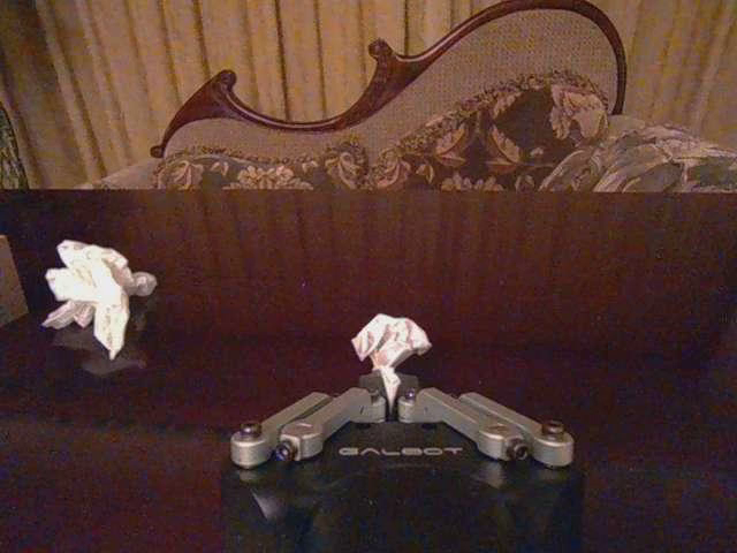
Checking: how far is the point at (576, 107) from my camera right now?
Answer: around 1.26m
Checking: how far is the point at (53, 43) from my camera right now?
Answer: around 2.11m
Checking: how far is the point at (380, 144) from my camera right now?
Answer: around 1.55m
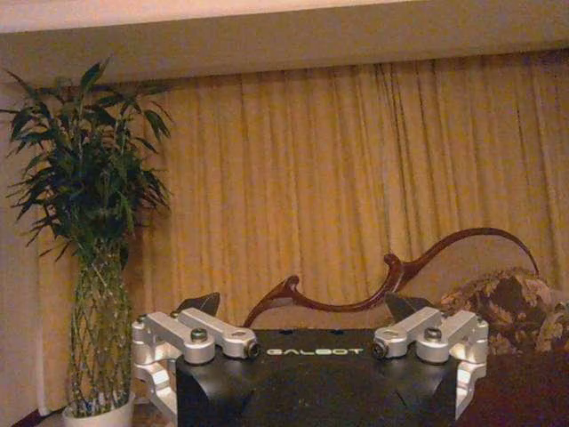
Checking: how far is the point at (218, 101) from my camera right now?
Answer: around 2.57m
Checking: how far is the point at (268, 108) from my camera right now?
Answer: around 2.56m
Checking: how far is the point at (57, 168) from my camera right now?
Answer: around 1.74m
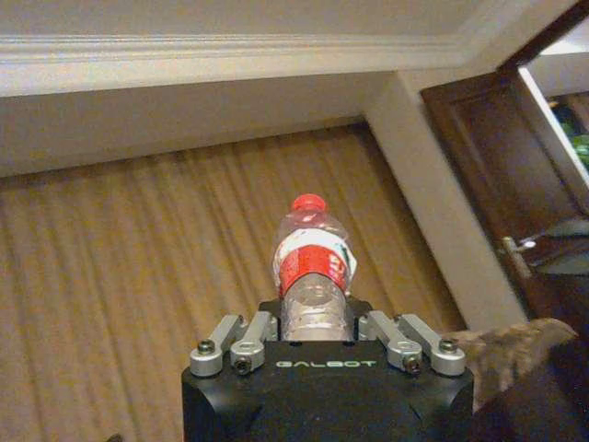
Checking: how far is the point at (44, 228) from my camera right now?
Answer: around 2.01m
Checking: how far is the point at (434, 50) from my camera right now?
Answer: around 2.63m
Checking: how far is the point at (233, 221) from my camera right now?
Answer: around 2.47m
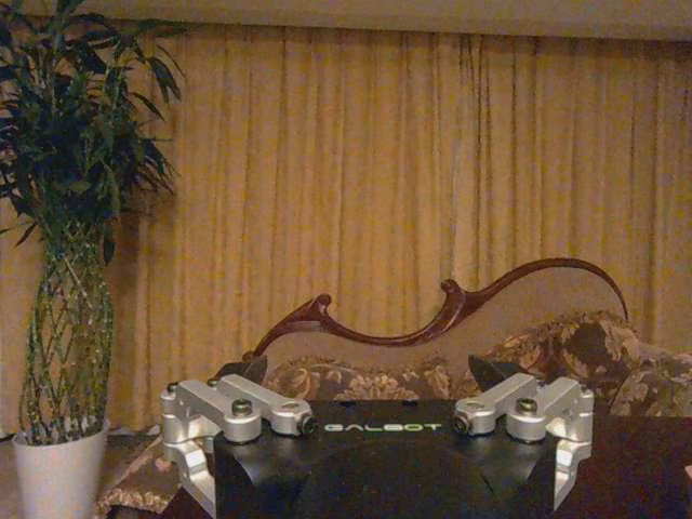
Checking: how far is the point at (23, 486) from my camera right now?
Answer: around 1.60m
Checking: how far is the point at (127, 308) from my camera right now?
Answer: around 2.35m
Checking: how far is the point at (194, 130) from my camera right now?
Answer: around 2.37m
